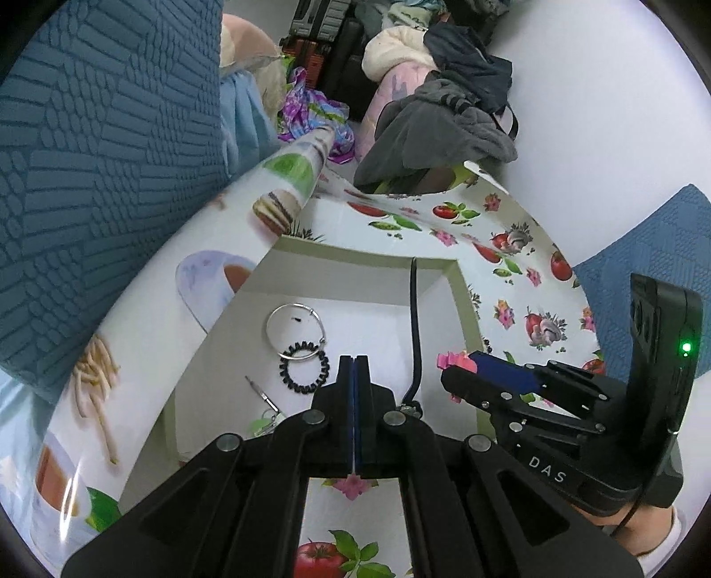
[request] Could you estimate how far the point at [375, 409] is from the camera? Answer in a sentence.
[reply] I'd say 8.7 cm.
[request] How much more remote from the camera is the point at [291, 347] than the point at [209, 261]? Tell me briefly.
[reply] About 11.8 cm.
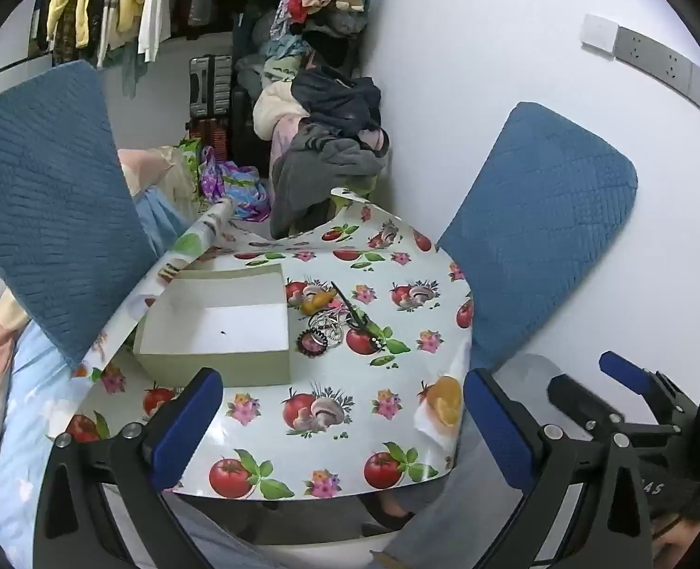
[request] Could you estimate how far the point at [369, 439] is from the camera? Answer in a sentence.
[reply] I'd say 42.4 cm.
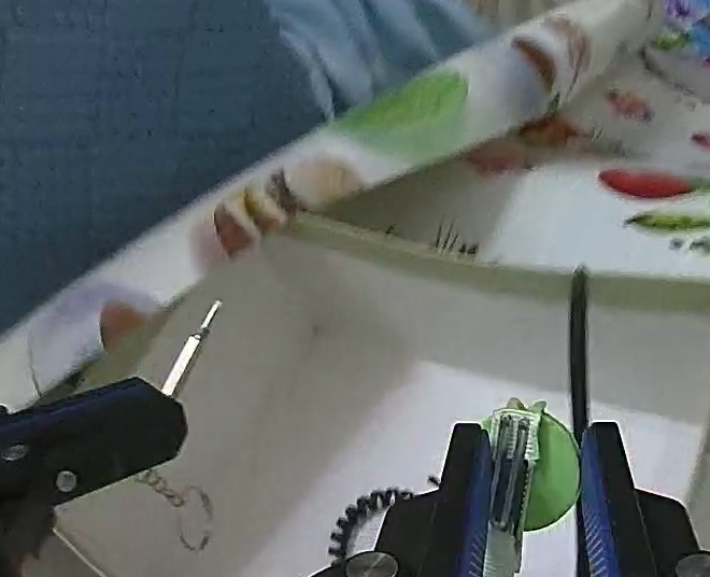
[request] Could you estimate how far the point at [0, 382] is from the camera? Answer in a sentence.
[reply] I'd say 24.6 cm.
